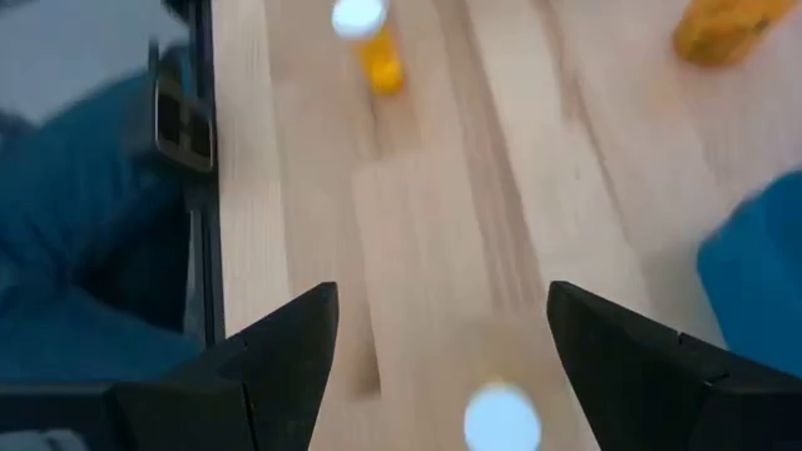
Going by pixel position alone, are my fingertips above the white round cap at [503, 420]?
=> Yep
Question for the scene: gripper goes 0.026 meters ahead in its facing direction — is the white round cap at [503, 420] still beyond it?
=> Nope
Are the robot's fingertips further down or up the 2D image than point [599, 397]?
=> Up
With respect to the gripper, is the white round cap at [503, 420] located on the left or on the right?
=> Right
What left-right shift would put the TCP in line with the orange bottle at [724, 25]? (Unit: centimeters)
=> 14.4 centimeters right
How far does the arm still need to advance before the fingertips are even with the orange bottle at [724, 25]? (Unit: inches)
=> 4.7 inches
